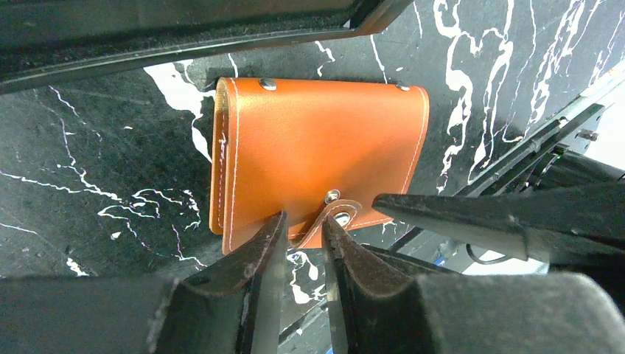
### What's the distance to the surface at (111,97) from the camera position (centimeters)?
10.2 cm

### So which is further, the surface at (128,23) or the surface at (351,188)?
The surface at (351,188)

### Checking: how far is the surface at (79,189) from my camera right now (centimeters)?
10.9 cm

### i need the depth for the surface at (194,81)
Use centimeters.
11.3 cm

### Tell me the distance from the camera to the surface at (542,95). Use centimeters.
26.7 cm

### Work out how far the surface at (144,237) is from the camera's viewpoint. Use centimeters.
13.1 cm

